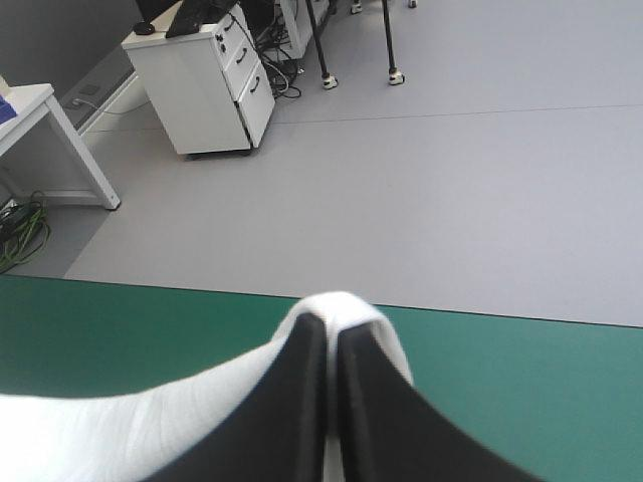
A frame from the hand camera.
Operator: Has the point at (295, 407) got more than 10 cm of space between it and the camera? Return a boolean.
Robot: False
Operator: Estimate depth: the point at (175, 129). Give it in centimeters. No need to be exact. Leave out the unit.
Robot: 227
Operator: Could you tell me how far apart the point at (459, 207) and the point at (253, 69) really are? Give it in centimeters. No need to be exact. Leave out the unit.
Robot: 116
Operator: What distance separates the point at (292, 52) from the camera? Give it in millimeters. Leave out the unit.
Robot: 2829
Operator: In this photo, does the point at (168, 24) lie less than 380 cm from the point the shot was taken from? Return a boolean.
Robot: True
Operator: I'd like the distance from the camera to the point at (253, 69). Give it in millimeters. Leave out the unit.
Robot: 2287
